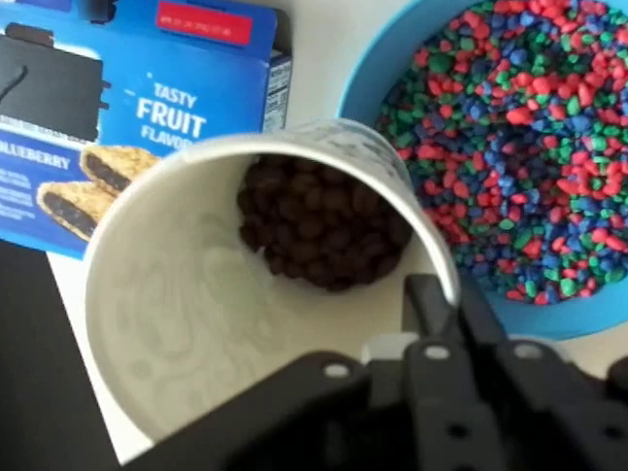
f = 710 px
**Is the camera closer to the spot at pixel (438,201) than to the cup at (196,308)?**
no

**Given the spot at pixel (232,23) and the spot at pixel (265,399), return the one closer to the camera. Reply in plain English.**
Pretty sure it's the spot at pixel (265,399).

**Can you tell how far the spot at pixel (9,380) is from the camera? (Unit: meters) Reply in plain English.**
Its depth is about 1.051 m.

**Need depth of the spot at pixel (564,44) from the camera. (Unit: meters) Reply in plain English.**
About 0.327 m from the camera.

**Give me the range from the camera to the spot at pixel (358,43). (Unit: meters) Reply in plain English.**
Maybe 0.388 m.

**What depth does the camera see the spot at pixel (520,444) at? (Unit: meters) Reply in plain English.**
About 0.117 m.

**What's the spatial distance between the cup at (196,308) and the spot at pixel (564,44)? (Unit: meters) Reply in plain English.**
0.219 m

